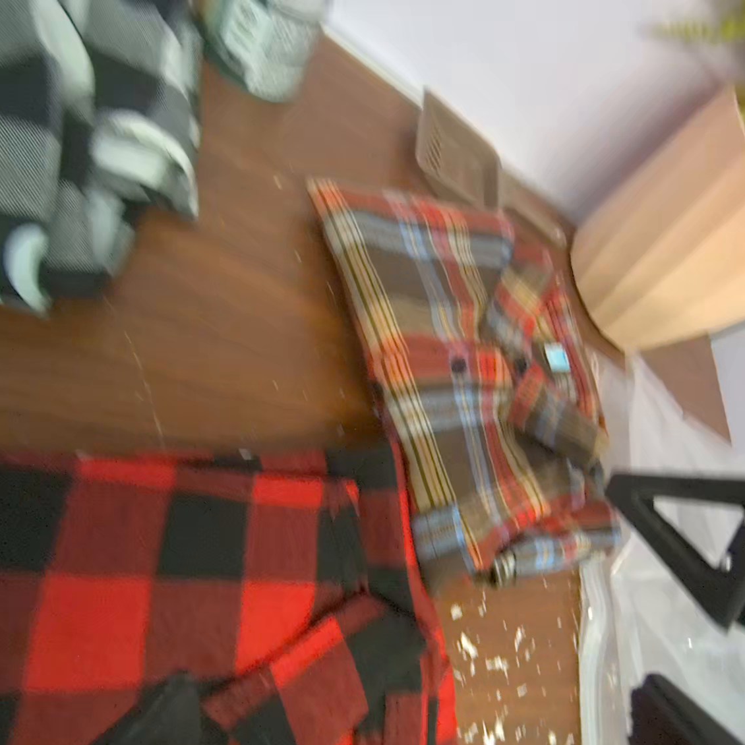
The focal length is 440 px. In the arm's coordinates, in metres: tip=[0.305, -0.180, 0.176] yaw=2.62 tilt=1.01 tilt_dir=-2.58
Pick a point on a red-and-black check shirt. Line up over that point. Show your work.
Red-and-black check shirt: pixel (119, 583)
Spot straight below the gripper: (227, 624)
Error right in the image ~ -0.044 m
Error up in the image ~ 0.015 m
Image right, in the arm's axes = (cos(yaw), sin(yaw)) = (cos(2.62), sin(2.62)) = (-0.867, 0.498)
Image up, in the arm's axes = (-sin(yaw), cos(yaw)) = (-0.498, -0.867)
Move = error right * image right + error up * image up = -0.044 * (-0.867, 0.498) + 0.015 * (-0.498, -0.867) = (0.031, -0.035) m
New position = tip + move = (0.305, -0.180) + (0.031, -0.035) = (0.336, -0.215) m
Distance to move = sqrt(0.031**2 + (-0.035)**2) = 0.047 m
Lined up before the move (within 0.02 m)? 0.047 >= 0.02, so no
